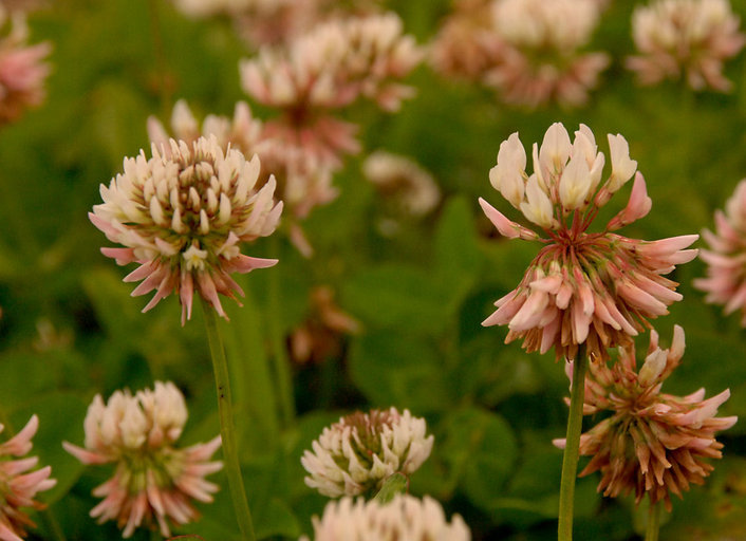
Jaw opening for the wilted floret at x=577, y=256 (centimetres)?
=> 2.5
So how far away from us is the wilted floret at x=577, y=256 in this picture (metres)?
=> 0.154
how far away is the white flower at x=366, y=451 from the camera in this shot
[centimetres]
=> 16.7
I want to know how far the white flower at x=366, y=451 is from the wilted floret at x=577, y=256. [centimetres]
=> 3.5
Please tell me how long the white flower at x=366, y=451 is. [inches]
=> 0.6
